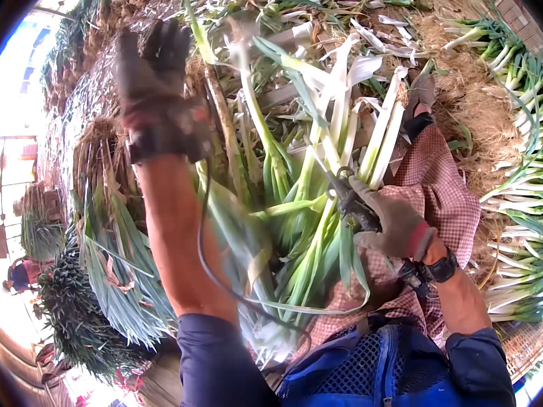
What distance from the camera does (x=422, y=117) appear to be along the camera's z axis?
1.685 ft

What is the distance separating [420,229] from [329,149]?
245mm

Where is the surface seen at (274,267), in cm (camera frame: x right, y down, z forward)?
(0.6, 16.3, 51.6)

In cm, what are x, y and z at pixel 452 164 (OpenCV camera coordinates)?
(49.5, -11.1, 40.0)

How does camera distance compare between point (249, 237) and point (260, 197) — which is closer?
point (249, 237)

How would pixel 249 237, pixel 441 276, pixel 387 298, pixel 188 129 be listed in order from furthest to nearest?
pixel 249 237 > pixel 387 298 > pixel 441 276 > pixel 188 129

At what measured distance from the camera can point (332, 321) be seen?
36.0cm

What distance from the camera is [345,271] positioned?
0.354 meters

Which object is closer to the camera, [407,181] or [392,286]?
[392,286]

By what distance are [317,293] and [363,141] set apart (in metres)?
0.350

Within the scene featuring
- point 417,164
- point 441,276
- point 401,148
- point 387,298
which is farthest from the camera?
point 401,148

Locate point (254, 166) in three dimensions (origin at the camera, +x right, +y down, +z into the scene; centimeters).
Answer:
(-4.3, -9.2, 51.7)

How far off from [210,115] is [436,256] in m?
0.579

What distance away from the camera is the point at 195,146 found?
0.194 m

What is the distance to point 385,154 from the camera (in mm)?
392

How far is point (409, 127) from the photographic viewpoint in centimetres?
56.3

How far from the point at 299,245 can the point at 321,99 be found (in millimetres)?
331

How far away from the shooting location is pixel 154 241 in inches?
7.51

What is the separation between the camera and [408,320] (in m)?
0.287

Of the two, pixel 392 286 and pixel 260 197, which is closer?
pixel 392 286

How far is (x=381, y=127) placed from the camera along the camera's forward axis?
39.8 cm

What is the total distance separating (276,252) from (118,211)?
0.521 metres

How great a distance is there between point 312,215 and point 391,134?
26.1 cm
